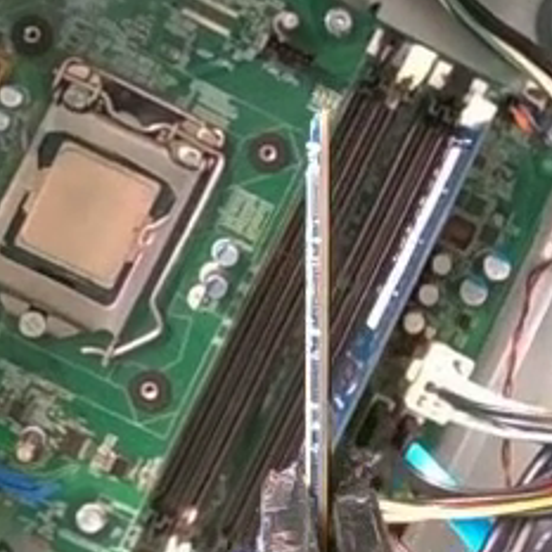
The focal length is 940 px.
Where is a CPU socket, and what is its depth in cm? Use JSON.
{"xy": [119, 169], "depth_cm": 26.4}
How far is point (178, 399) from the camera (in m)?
0.27
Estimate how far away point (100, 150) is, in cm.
26.3
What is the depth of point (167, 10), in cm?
27.1
